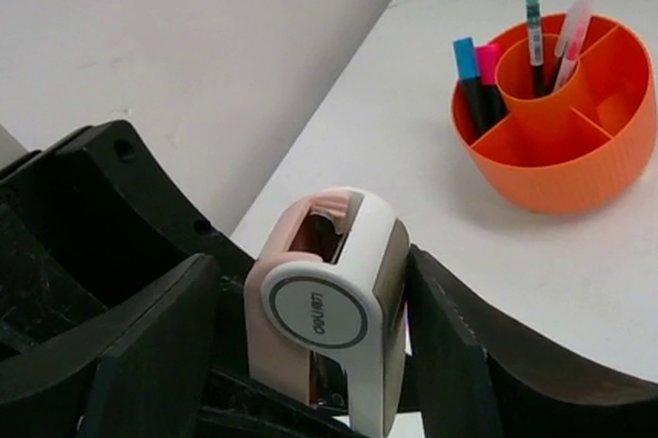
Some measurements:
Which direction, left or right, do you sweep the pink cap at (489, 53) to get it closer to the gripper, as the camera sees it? Left
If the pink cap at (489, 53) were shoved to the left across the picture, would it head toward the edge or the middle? The middle
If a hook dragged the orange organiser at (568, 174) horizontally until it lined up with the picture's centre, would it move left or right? Left
